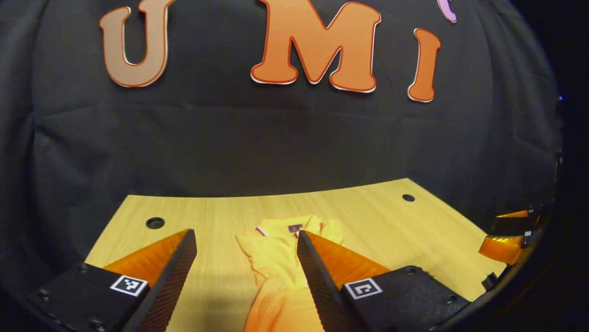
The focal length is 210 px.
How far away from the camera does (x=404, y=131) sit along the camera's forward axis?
2.222 ft

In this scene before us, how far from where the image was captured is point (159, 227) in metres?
0.436

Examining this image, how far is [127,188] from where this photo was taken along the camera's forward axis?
52.9 cm

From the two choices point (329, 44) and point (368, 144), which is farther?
point (368, 144)

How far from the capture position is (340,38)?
457 millimetres

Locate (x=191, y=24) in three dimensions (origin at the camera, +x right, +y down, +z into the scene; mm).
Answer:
(-230, -390, 351)

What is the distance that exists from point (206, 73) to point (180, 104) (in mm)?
113

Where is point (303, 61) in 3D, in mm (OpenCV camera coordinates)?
(36, -297, 474)

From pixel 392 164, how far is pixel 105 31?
106.9 centimetres

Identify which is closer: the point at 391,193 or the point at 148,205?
the point at 148,205

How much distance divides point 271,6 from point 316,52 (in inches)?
7.11

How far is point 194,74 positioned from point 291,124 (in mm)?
298

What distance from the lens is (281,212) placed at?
58.3cm

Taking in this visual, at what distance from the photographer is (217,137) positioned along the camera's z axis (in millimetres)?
530

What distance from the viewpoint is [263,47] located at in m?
0.432

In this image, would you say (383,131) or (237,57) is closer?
(237,57)

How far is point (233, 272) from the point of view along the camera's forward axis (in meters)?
0.366

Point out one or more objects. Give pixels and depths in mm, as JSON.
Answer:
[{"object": "booth wall", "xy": [237, 134], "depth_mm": 540}]
